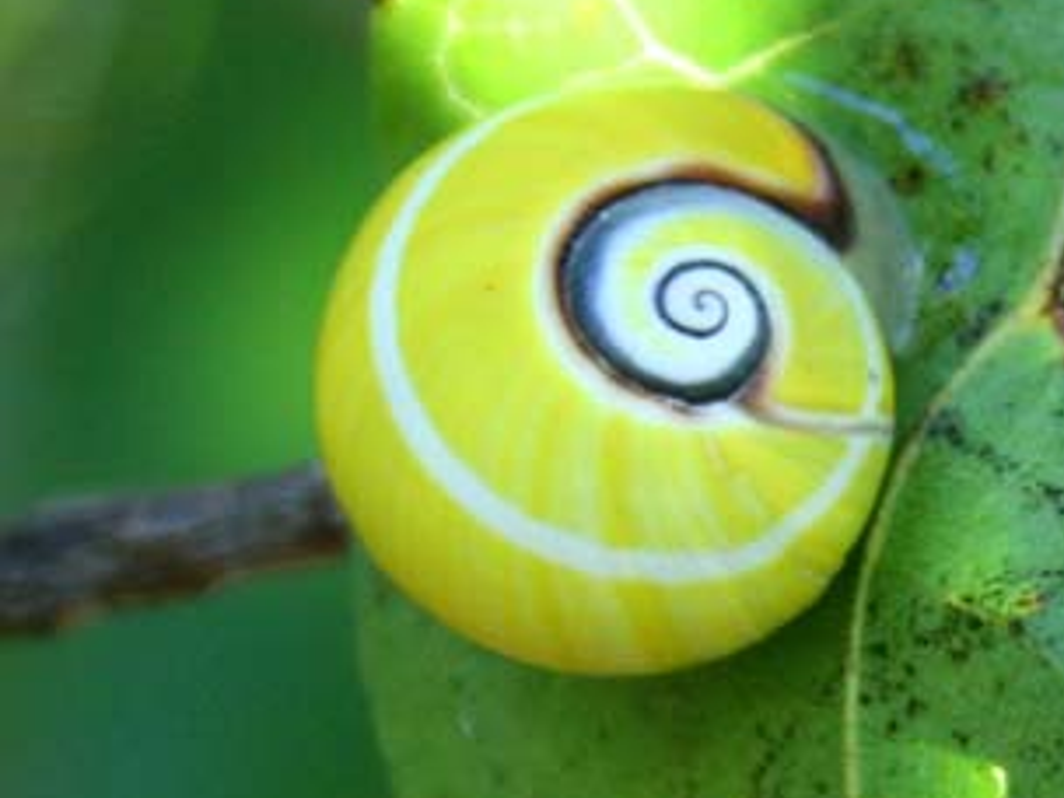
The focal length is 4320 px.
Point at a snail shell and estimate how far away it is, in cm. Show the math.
Position in the image: (607, 383)
Edges: (523, 656), (698, 96)
Size in the image = sqrt((698 - 523)^2 + (656 - 96)^2) = 587 px
Physical size: about 2.0 cm
Depth = focal length * physical size / size in the image = 4320 * 2.0 / 587 = 14.7 cm
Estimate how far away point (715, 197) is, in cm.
14.7
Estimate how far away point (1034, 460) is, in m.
0.14
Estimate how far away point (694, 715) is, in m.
0.15
